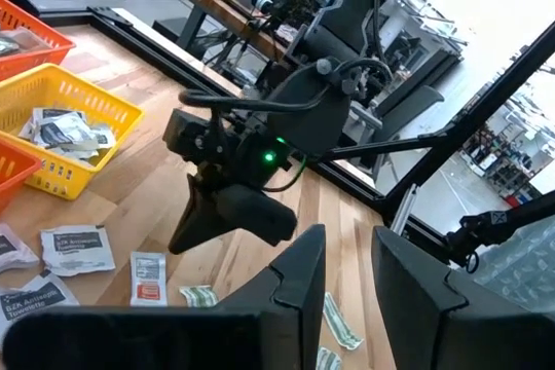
Along the viewing direction, how far away is the red-orange basket at pixel 14,164? A rough figure will do.
=> About 281 mm
How far are the pincers' tips from the orange basket at pixel 7,66? A rough figure will do.
=> About 444 mm
I'm aiming for the red-orange basket at pixel 14,164: left or right from here?
=> Left
Gripper needs to go left or right to reach the green-striped packet at pixel 199,296?
=> Left
